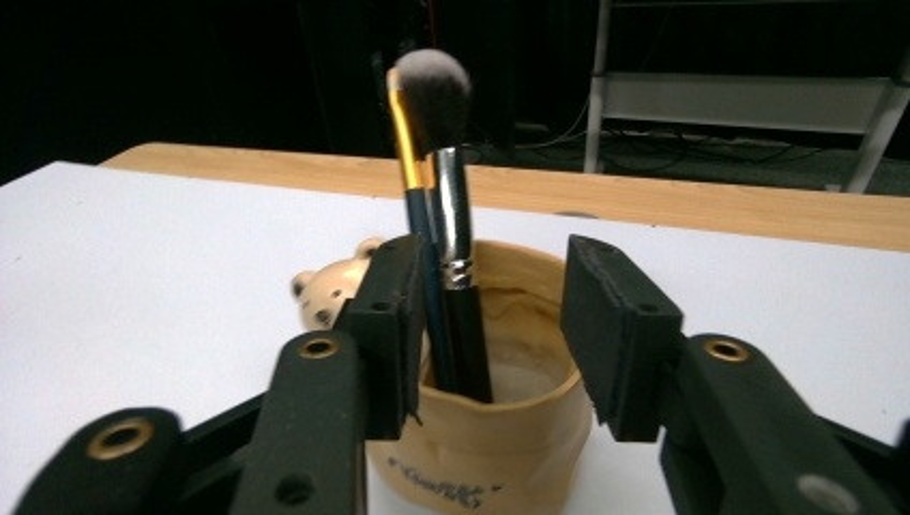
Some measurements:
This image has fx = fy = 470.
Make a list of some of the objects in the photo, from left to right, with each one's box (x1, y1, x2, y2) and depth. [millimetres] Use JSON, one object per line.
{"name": "beige bear cup", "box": [367, 240, 592, 515], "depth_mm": 121}
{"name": "black makeup brush", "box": [386, 69, 457, 393], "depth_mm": 150}
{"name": "black makeup brush", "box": [397, 49, 491, 403], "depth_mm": 152}

